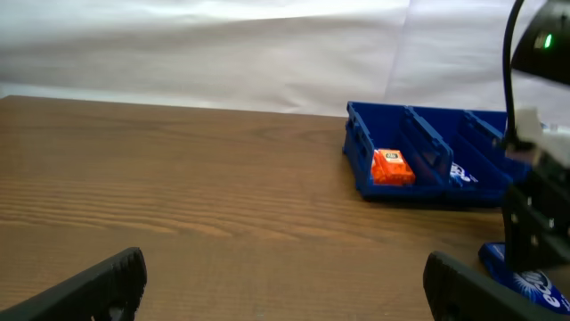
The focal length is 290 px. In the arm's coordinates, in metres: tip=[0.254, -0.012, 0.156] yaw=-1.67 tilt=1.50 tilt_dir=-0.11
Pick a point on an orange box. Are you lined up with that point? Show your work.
Orange box: at (393, 173)
Spot straight below the gripper: below the image
Offset right in the image: about 0.142 m
Offset up in the image: about 0.256 m
Image right, in the arm's axes = (cos(yaw), sin(yaw)) = (cos(-1.67), sin(-1.67)) = (-0.099, -0.995)
Image up, in the arm's axes = (-sin(yaw), cos(yaw)) = (0.995, -0.099)
Move = offset right * image right + offset up * image up = 0.142 * (-0.099, -0.995) + 0.256 * (0.995, -0.099) = (0.241, -0.167) m
New position = tip + move = (0.254, -0.012) + (0.241, -0.167) = (0.495, -0.179) m
Length of the move = sqrt(0.241^2 + (-0.167)^2) = 0.293 m
Lined up (within 0.02 m)? 0.293 >= 0.02, so no
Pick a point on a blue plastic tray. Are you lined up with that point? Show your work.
Blue plastic tray: at (411, 126)
Spot straight below the gripper: below the image
Offset right in the image: about 0.184 m
Offset up in the image: about 0.342 m
Image right, in the arm's axes = (cos(yaw), sin(yaw)) = (cos(-1.67), sin(-1.67)) = (-0.099, -0.995)
Image up, in the arm's axes = (-sin(yaw), cos(yaw)) = (0.995, -0.099)
Move = offset right * image right + offset up * image up = 0.184 * (-0.099, -0.995) + 0.342 * (0.995, -0.099) = (0.322, -0.217) m
New position = tip + move = (0.254, -0.012) + (0.322, -0.217) = (0.576, -0.229) m
Length of the move = sqrt(0.322^2 + (-0.217)^2) = 0.388 m
Lined up (within 0.02 m)? 0.388 >= 0.02, so no
